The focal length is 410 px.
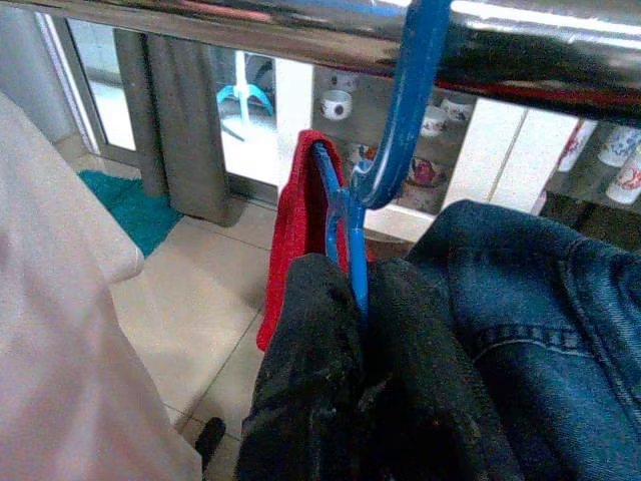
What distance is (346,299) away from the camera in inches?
2.89

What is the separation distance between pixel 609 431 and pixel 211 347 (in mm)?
950

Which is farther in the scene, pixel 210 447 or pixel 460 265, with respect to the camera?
pixel 210 447

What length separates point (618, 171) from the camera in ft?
2.017

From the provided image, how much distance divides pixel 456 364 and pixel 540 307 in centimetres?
9.7

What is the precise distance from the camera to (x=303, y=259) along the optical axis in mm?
87

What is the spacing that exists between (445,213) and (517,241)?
0.041 meters

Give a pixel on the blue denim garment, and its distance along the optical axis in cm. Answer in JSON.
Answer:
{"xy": [541, 301], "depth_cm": 14.0}

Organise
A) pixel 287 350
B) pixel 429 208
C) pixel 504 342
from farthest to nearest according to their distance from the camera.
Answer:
pixel 429 208 → pixel 504 342 → pixel 287 350

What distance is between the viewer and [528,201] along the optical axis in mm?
595

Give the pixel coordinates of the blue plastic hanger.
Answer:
[396,120]

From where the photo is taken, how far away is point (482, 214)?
17.7 cm

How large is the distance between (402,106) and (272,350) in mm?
46

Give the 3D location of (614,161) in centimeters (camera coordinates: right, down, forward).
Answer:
(46.3, -11.7, 61.4)

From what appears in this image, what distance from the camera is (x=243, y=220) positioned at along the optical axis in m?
1.324

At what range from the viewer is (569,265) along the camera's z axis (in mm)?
136

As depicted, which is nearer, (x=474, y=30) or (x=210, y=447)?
(x=474, y=30)

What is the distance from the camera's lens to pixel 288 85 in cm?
62.6

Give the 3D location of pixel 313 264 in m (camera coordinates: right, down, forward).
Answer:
(-0.001, 0.006, 0.084)
